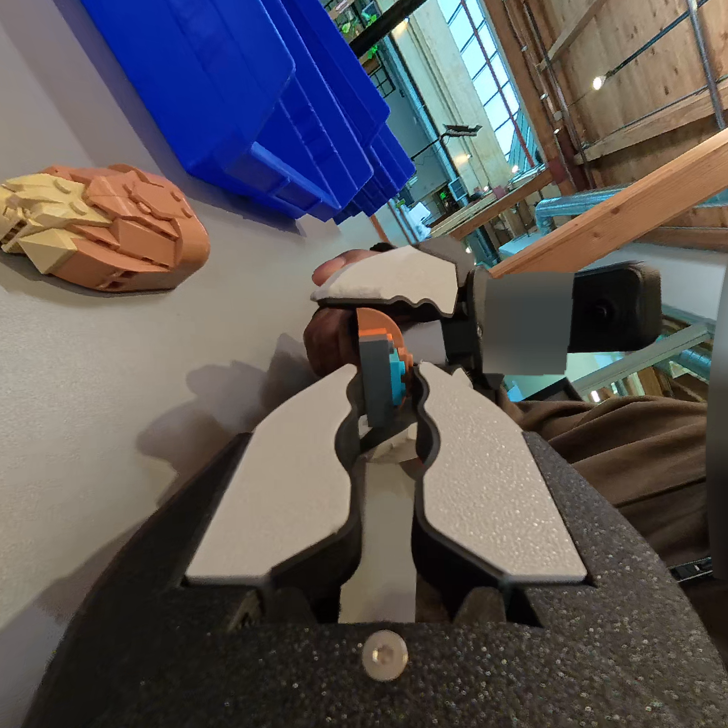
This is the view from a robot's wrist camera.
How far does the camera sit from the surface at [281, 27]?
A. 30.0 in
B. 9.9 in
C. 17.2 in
C
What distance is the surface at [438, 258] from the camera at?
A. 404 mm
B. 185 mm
B
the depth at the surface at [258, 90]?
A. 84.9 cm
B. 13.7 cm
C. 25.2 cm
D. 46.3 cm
C
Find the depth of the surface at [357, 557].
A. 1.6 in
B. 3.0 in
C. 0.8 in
B
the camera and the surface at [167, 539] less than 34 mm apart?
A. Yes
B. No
B
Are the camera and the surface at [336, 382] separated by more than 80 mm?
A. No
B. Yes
B
